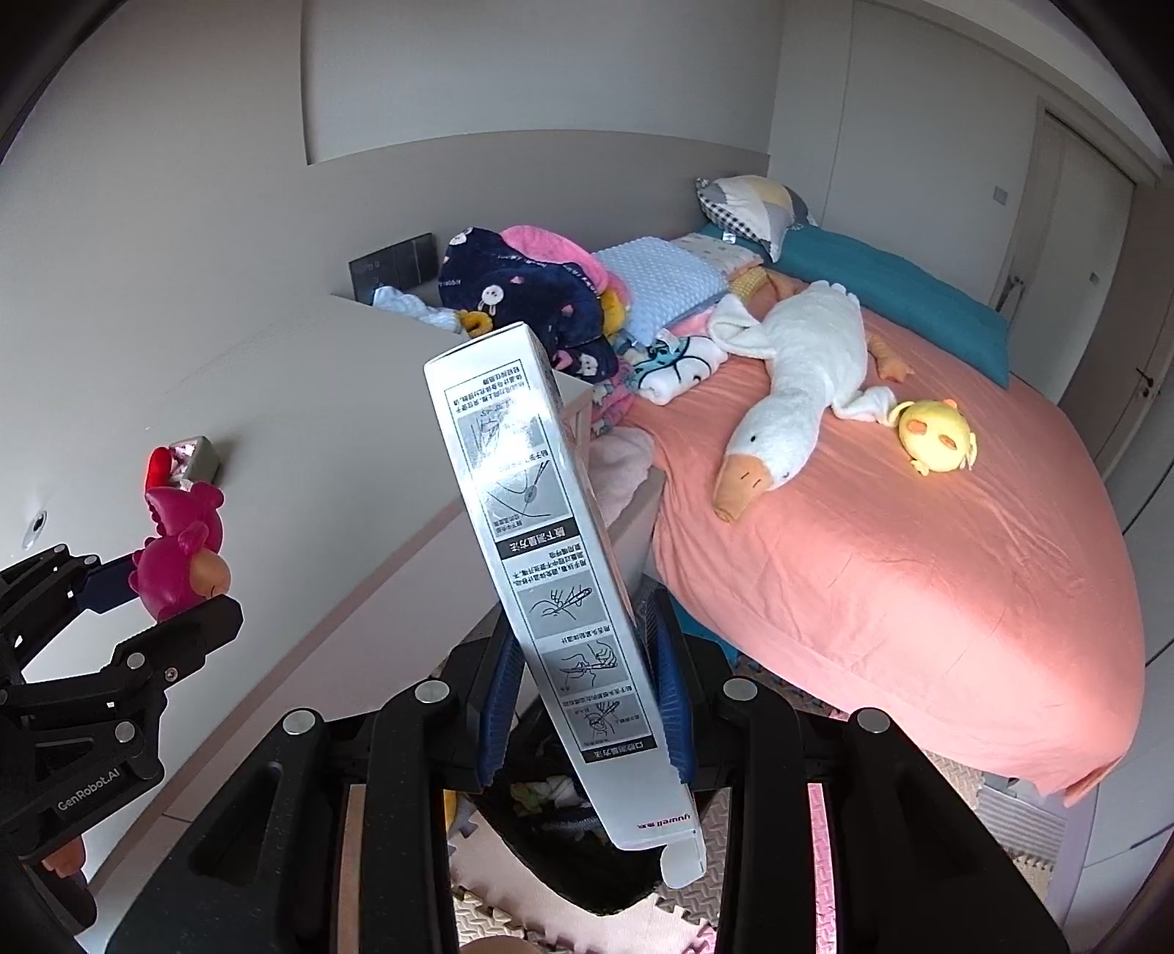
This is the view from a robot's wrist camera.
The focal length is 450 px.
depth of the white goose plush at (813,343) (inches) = 32.7
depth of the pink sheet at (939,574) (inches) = 23.8
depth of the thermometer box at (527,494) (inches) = 3.7
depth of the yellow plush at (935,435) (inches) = 29.0
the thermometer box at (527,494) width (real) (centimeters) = 2.7
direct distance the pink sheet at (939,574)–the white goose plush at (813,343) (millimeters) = 531
